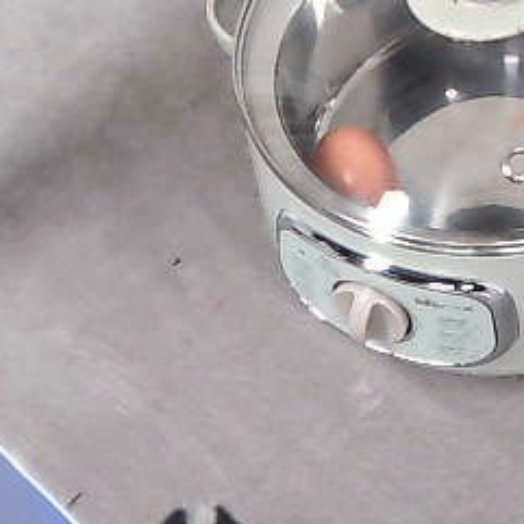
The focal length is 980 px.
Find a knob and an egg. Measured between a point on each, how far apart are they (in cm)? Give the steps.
Knob: at (372, 320), depth ≈ 45.6 cm
Egg: at (353, 161), depth ≈ 52.2 cm
Gap across the image ≈ 8.6 cm
Depth gap = 52.2 − 45.6 = 6.6 cm
Straight-line distance = √(gap across the image² + depth gap²) = √(8.6² + 6.6²) = 10.8 cm
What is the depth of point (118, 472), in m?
0.547
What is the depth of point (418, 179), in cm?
55.3
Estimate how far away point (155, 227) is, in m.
0.620
